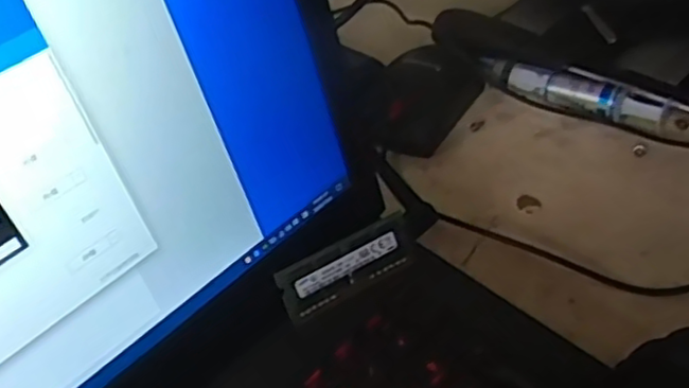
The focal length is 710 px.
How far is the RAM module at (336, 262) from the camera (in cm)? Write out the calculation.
Edge pixels: (282, 300), (410, 235)
True size: about 6.6 cm
Apparent size = sqrt((410 - 282)^2 + (300 - 235)^2) = 144 px
Distance = focal length * true size / apparent size = 710 * 6.6 / 144 = 32.5 cm
